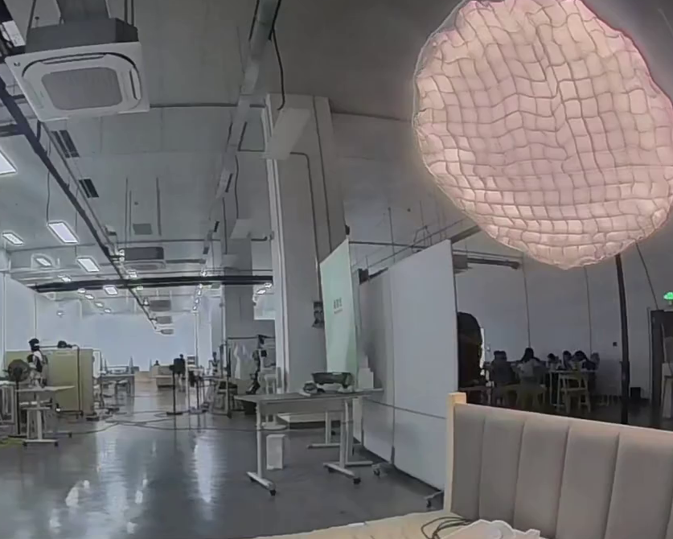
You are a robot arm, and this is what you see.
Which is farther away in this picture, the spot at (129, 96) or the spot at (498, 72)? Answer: the spot at (129, 96)
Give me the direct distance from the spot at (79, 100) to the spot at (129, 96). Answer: 0.43 m
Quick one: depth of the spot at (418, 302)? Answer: 3.70 m
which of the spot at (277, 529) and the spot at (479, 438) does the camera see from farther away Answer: the spot at (277, 529)
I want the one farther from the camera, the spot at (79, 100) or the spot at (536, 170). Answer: the spot at (79, 100)
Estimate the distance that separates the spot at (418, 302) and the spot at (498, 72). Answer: 2.62 m
